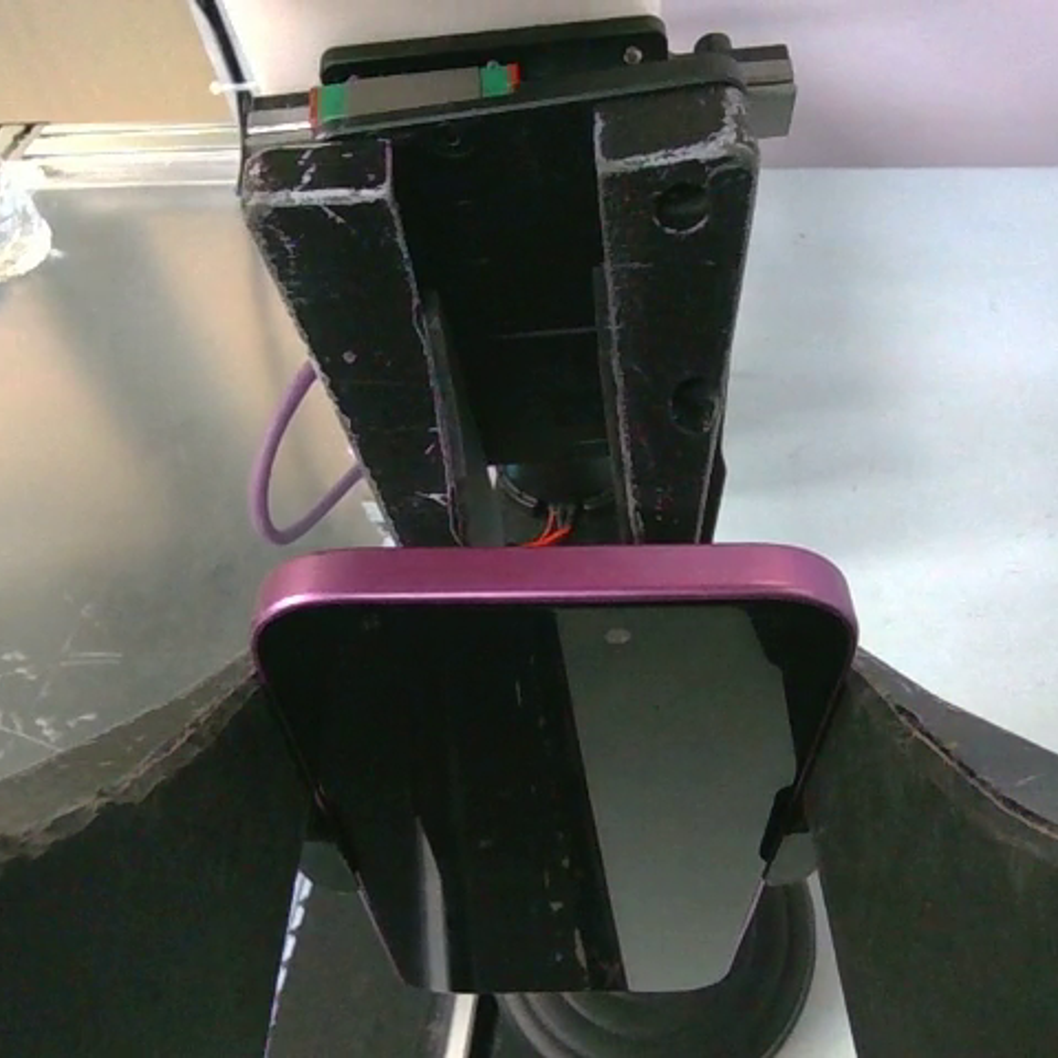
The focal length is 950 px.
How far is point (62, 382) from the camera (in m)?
0.546
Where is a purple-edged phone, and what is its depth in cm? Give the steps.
Position in the image: (554, 704)
Edges: (304, 773), (807, 766)
Apparent span = sqrt((807 - 304)^2 + (773 - 766)^2) = 503 px
Actual span: about 6.5 cm
Distance = focal length * actual span / apparent span = 950 * 6.5 / 503 = 12.3 cm
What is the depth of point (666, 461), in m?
0.151
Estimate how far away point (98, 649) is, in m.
0.428
